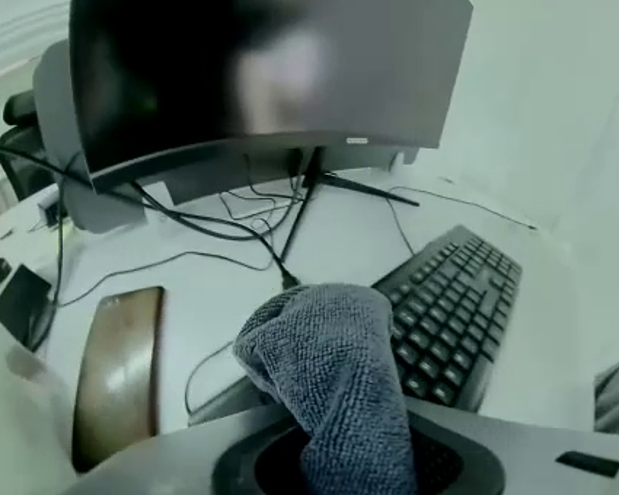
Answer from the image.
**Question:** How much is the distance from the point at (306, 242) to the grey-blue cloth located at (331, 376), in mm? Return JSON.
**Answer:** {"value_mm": 224}

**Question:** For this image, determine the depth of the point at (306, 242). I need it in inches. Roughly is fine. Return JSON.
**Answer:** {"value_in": 11}

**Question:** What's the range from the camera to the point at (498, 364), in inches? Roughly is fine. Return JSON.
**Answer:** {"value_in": 6}

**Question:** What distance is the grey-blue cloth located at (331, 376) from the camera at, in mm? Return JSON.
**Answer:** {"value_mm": 63}

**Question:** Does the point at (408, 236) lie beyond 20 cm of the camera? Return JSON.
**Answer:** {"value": true}

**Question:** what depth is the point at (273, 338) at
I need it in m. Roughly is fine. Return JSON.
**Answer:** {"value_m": 0.08}

